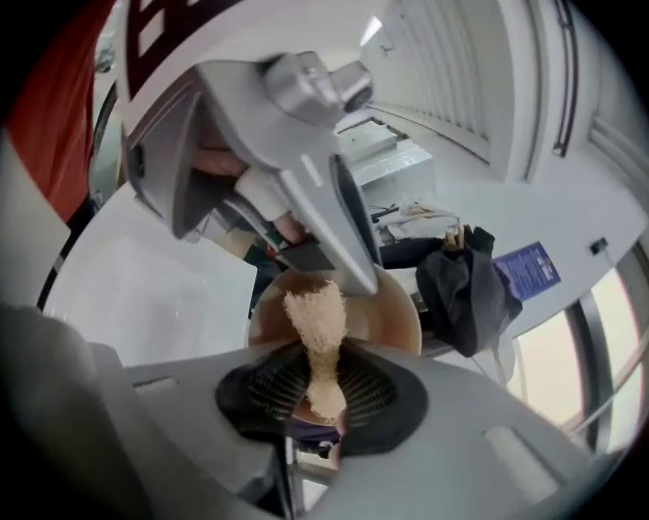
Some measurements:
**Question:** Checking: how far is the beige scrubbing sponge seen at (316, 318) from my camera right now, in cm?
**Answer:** 9 cm

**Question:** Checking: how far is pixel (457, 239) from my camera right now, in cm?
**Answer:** 49 cm

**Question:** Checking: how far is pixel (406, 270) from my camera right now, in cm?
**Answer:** 51 cm

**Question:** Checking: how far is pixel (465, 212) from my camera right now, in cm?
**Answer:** 87 cm

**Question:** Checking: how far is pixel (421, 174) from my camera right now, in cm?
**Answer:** 93 cm

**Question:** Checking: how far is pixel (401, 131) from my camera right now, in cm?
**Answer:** 214 cm

